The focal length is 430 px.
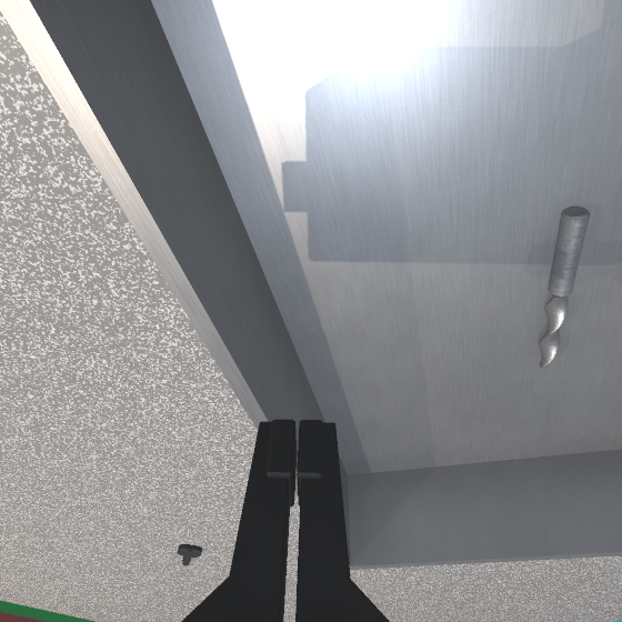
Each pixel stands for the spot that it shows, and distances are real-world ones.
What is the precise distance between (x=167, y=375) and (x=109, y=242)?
0.276 feet

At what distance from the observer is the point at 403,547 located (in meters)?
0.25

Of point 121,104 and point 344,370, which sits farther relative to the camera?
point 344,370

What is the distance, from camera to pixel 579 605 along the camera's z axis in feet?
1.58

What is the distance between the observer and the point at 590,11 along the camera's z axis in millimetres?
115

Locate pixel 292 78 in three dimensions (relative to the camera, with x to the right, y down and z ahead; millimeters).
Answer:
(-5, -69, 128)

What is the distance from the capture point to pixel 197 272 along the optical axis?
116mm

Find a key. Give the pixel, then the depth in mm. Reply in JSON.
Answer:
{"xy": [189, 552], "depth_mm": 397}

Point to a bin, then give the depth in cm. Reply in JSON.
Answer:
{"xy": [382, 239], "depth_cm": 16.5}

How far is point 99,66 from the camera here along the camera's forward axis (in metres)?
0.09

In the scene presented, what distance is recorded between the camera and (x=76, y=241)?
17.4 centimetres

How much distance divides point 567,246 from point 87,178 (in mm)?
175

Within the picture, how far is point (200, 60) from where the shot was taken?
4.95 inches

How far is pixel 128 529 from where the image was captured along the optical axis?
0.37 meters

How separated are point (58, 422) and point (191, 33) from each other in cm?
23.8

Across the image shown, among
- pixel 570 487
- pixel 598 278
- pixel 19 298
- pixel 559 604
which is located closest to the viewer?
pixel 598 278

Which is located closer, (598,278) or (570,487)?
(598,278)

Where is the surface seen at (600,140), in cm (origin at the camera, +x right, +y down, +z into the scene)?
(9.3, -5.5, 13.8)

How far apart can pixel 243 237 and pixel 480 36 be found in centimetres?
9.6
